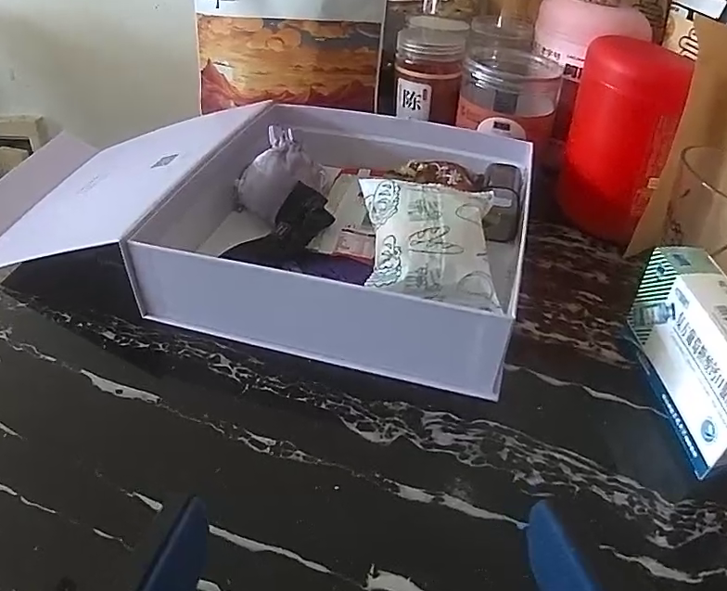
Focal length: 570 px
Q: What distance separates the white-and-green packet at (427,246) from the camera?
A: 321 millimeters.
Q: What distance separates the open white box at (316,329) from the camera?
A: 316 millimeters.
Q: What distance separates the white-and-blue medicine box at (715,357) from the camera?
A: 260 millimeters.
